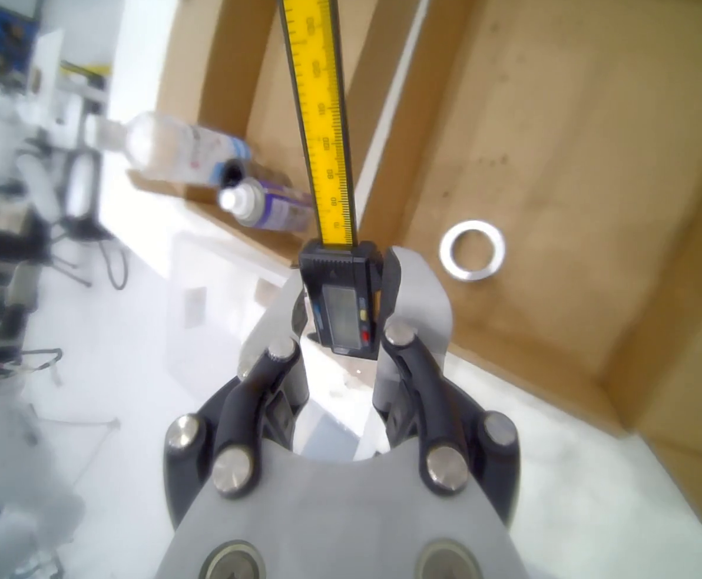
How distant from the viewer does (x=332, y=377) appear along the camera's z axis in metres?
0.35

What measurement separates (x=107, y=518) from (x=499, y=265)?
11.883ft

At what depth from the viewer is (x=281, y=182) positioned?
1.108 feet

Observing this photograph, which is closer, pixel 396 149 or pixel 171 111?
pixel 396 149

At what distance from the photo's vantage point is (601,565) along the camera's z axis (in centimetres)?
21.9

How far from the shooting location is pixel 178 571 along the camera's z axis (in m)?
0.04

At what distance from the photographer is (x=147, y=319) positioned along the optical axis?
2.01m

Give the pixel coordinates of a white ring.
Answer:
[472,250]

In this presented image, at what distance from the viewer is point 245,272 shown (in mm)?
415

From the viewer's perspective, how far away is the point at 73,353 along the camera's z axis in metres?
2.65

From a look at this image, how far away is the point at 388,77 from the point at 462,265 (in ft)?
0.63

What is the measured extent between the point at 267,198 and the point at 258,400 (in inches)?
8.42

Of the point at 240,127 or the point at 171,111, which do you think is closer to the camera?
the point at 240,127

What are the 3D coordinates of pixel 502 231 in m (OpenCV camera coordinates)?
(0.126, -0.049, 0.236)

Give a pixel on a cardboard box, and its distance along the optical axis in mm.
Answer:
[566, 154], 205 mm

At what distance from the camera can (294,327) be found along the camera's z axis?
102mm

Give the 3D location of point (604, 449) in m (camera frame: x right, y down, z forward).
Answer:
(0.198, 0.125, 0.214)

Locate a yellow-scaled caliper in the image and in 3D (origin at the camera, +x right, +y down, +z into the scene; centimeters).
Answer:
(324, 125), at (-0.8, -5.0, 8.3)

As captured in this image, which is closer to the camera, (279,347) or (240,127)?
(279,347)

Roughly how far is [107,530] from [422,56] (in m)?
3.75
